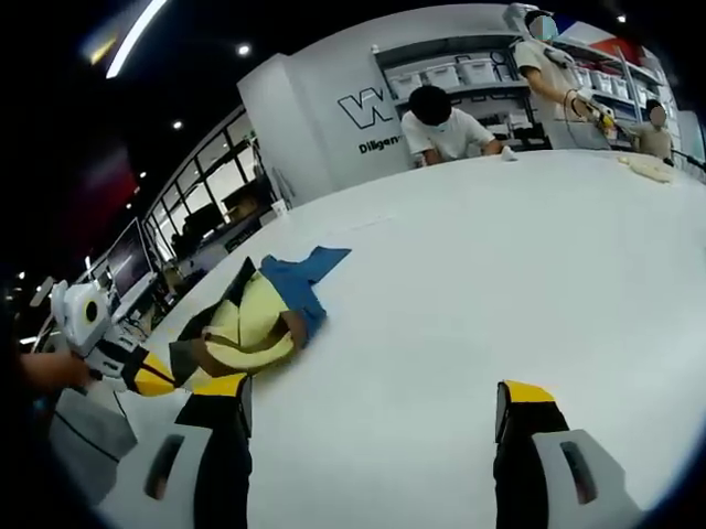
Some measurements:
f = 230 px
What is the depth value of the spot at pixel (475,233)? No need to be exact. ~0.32 meters.
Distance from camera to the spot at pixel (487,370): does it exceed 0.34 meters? No.
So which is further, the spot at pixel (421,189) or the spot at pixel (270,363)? The spot at pixel (421,189).
